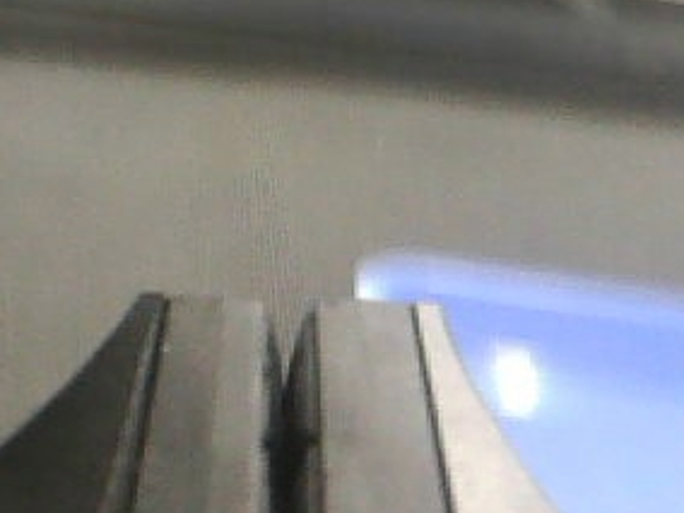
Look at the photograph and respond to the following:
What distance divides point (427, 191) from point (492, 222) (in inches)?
2.16

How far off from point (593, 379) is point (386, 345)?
1.481 ft

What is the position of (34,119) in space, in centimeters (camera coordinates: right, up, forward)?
(-20.8, 9.2, 78.9)

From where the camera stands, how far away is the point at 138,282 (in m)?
0.573

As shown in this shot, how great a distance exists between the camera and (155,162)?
29.01 inches

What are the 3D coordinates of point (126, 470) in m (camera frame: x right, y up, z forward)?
(-0.016, -0.016, 0.088)

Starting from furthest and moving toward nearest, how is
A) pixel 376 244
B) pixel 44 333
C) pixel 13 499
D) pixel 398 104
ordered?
pixel 398 104 > pixel 376 244 > pixel 44 333 > pixel 13 499

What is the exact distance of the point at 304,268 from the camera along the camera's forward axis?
0.618 meters

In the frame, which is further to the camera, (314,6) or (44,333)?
(314,6)

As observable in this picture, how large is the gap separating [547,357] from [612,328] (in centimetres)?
3.3

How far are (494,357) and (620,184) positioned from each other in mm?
323

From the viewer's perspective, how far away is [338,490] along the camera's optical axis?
0.294ft

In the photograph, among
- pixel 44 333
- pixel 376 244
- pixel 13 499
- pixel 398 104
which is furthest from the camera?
pixel 398 104

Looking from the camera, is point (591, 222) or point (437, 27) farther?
point (437, 27)

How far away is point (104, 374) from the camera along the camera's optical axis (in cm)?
10.2

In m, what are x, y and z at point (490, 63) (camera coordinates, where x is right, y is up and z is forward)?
(0.125, 0.163, 1.002)

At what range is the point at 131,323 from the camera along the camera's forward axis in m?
0.111

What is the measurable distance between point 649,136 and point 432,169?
23.0 centimetres

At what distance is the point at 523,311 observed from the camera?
1.802ft

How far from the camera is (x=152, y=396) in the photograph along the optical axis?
0.099 meters

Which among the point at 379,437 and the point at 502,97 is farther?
the point at 502,97

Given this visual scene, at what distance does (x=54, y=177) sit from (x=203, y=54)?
1.020 feet

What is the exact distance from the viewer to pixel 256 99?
88.7 cm
